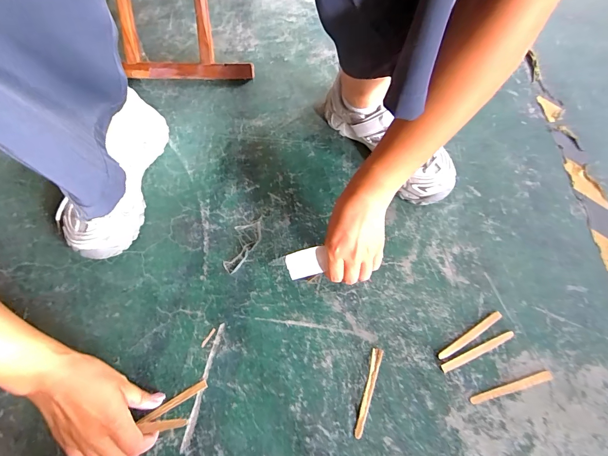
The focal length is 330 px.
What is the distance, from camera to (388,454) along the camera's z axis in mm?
392

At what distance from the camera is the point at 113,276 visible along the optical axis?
1.593ft

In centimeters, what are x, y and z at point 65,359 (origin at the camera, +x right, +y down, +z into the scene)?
(-24.3, 13.3, 33.6)

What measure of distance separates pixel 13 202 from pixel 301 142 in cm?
48.1

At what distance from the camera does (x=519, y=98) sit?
0.62 m

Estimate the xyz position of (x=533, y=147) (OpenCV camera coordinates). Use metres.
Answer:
(0.400, -0.141, 0.575)

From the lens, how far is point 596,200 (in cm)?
53.9

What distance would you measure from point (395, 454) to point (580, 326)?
1.021 feet

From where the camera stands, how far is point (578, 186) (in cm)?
54.8

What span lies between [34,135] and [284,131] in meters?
0.41

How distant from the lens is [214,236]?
510 millimetres

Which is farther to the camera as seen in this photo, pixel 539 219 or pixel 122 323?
pixel 539 219

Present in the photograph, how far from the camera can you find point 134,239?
0.50m

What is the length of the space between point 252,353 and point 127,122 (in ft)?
1.36

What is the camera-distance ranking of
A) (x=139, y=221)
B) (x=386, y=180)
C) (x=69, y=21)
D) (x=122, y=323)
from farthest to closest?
1. (x=139, y=221)
2. (x=122, y=323)
3. (x=386, y=180)
4. (x=69, y=21)

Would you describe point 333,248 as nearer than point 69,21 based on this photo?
No

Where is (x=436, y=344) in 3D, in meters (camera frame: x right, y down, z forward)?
(0.177, 0.156, 0.443)

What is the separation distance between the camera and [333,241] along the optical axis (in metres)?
0.41

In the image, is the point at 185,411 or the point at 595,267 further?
the point at 595,267

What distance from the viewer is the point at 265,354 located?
0.44 m

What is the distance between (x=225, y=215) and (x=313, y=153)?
0.19m

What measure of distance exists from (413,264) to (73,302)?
49.4cm

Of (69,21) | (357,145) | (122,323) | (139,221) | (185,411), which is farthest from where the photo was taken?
(357,145)
